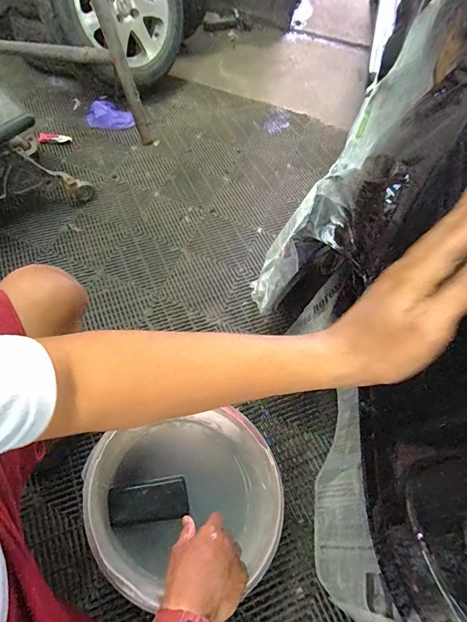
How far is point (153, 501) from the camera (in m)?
0.646
